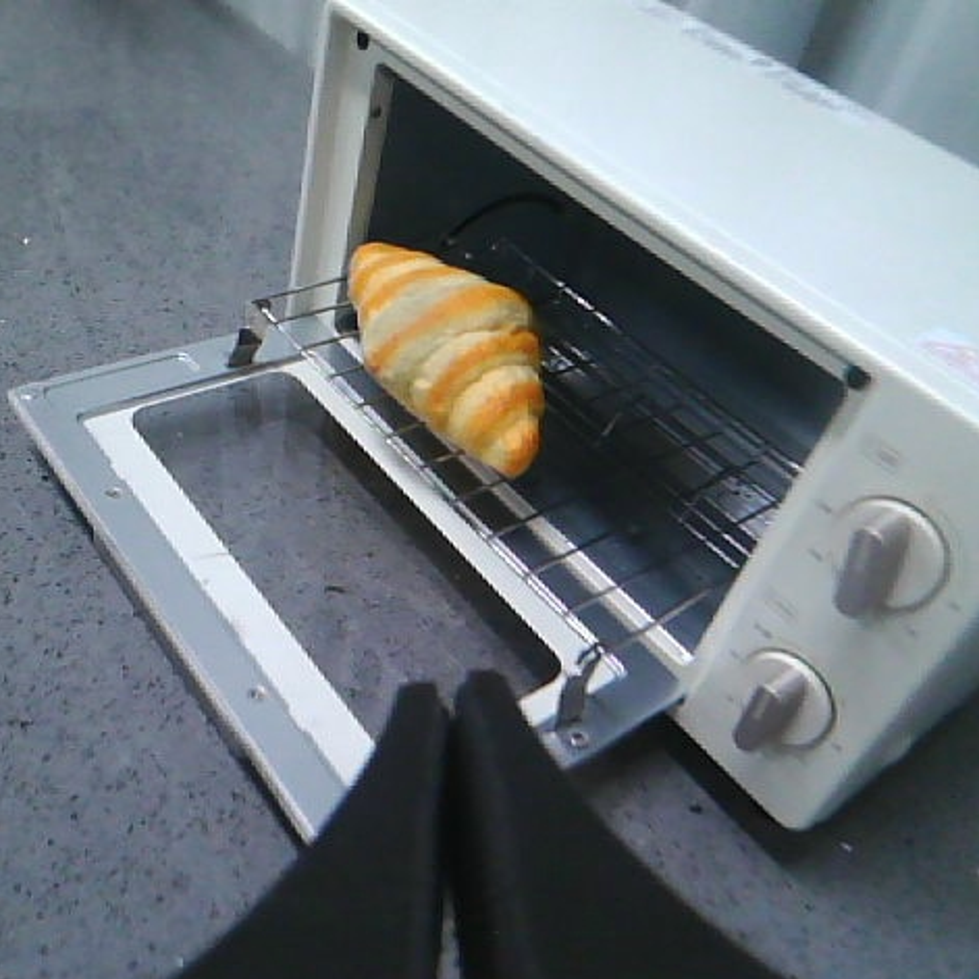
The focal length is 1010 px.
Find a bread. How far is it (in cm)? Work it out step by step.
Location: (452, 344)
Edges: (411, 410), (487, 281)
Size in the image = √((487 − 411)² + (410 − 281)²) = 150 px
Physical size ≈ 6.6 cm
Distance from the camera = focal length × physical size / size in the image = 1010 × 6.6 / 150 = 44.4 cm
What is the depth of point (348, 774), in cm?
35.5
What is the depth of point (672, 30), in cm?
50.1
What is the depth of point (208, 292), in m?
0.619
